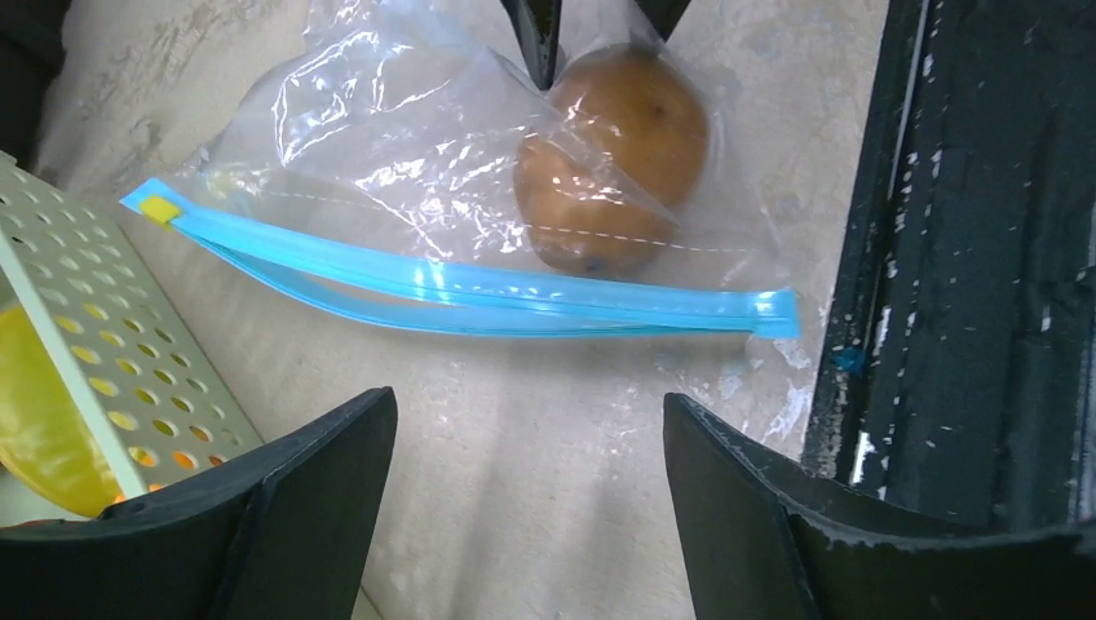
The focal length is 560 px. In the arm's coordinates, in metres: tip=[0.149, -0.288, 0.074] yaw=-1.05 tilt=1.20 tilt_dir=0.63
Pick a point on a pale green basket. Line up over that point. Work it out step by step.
Pale green basket: pixel (158, 406)
Where the gripper would land: (577, 436)
Offset right in the picture ≈ -0.131 m
Offset up in the picture ≈ 0.005 m
Picture right, in the arm's axes = (cos(yaw), sin(yaw)) = (cos(-1.05), sin(-1.05)) = (0.498, -0.867)
Picture up, in the arm's axes = (-sin(yaw), cos(yaw)) = (0.867, 0.498)
Move = offset right × picture right + offset up × picture up = -0.131 × (0.498, -0.867) + 0.005 × (0.867, 0.498) = (-0.061, 0.116) m
New position = tip + move = (0.149, -0.288) + (-0.061, 0.116) = (0.088, -0.172) m
Length of the move = √((-0.061)² + 0.116²) = 0.131 m
Lined up already (within 0.02 m)? 0.131 ≥ 0.02, so no
